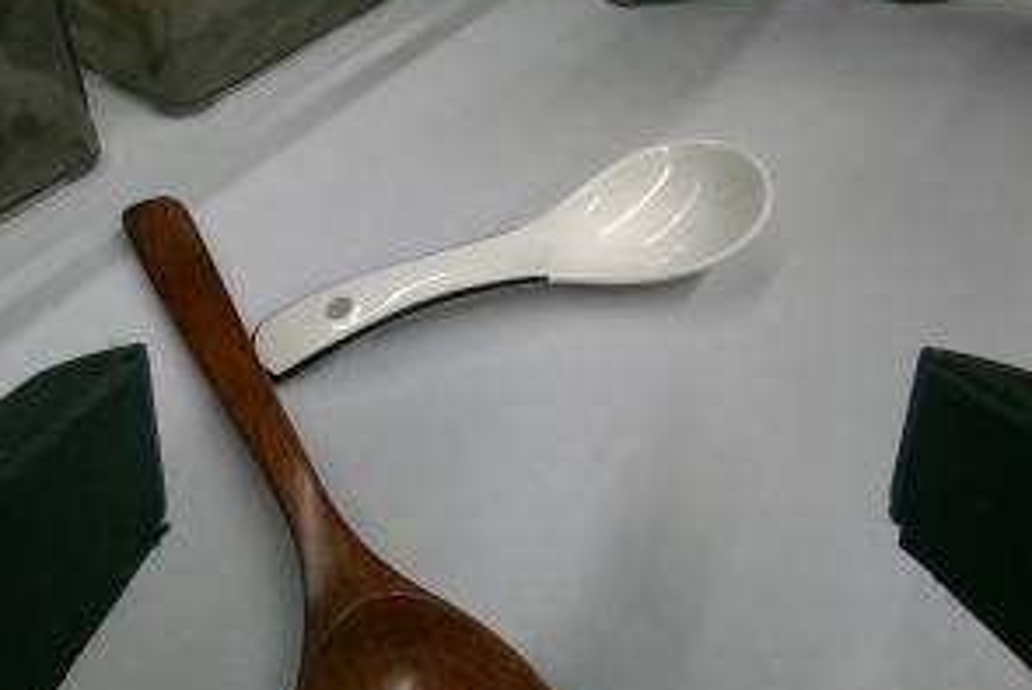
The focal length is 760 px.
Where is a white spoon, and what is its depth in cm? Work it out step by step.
Pixel: (666, 211)
Edge pixels: (282, 308), (767, 187)
Span in the image = sqrt((767 - 282)^2 + (308 - 187)^2) = 500 px
Actual span ≈ 12.4 cm
Distance from the camera = focal length * actual span / span in the image = 760 * 12.4 / 500 = 18.8 cm
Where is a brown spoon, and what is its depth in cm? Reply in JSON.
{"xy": [411, 674], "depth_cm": 11.8}
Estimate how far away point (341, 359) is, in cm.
17.1
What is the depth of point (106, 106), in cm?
22.5
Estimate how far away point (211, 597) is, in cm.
13.4
